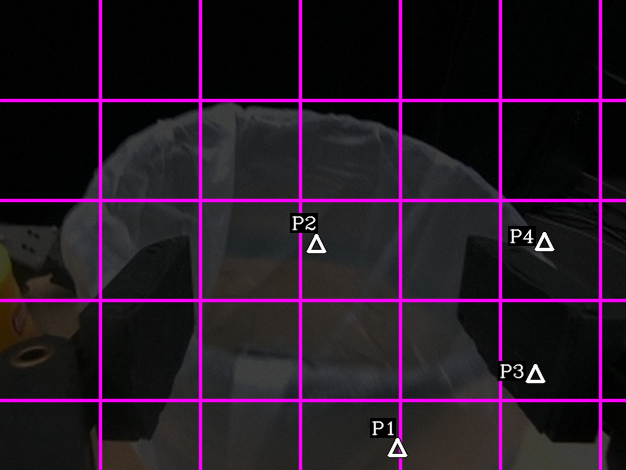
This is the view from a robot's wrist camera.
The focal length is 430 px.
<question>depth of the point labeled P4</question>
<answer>6.1 ft</answer>
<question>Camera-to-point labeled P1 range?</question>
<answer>0.5 ft</answer>
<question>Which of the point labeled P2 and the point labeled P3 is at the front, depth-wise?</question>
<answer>The point labeled P3</answer>
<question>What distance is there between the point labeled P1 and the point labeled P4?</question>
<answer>6.4 ft</answer>
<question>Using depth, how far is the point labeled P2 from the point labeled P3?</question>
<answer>1.0 ft</answer>
